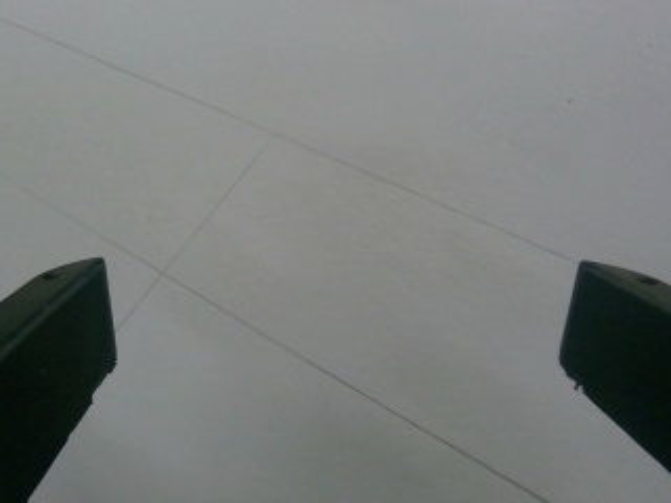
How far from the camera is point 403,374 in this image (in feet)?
0.59

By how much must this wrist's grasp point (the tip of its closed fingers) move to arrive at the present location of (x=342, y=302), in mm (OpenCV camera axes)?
(5, 15, 82)

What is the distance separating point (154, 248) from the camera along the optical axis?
207 millimetres

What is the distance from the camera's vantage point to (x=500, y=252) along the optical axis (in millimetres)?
205

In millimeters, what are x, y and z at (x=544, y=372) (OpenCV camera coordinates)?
(79, 46, 182)

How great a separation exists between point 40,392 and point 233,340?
0.13m

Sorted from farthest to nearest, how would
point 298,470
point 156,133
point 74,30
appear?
point 74,30 > point 156,133 > point 298,470

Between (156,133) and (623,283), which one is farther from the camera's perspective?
(156,133)

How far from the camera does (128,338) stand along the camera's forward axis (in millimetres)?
187

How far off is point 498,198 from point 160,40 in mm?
220

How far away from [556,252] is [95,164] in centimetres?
22.8

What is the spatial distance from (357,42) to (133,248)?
0.570 ft

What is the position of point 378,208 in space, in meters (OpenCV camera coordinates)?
(0.019, -0.020, 0.216)

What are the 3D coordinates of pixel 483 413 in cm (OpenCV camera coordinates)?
(5.4, 6.1, 17.5)

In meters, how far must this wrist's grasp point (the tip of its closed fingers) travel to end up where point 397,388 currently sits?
0.09

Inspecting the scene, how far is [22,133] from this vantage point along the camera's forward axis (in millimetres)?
241

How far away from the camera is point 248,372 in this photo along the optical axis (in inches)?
7.14

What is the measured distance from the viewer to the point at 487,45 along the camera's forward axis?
26.6 cm

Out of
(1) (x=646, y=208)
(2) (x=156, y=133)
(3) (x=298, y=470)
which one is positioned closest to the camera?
(3) (x=298, y=470)

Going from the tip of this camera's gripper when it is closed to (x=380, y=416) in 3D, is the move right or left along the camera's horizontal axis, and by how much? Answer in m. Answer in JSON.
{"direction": "right", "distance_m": 0.019}

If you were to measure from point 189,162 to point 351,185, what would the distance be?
0.08 meters

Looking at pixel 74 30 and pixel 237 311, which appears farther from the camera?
pixel 74 30

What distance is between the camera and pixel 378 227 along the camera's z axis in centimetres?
21.1

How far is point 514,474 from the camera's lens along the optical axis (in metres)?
0.17

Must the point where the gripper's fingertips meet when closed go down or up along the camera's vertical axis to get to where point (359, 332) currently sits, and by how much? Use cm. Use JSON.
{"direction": "down", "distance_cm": 2.7}

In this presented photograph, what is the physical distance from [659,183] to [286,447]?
0.20 metres
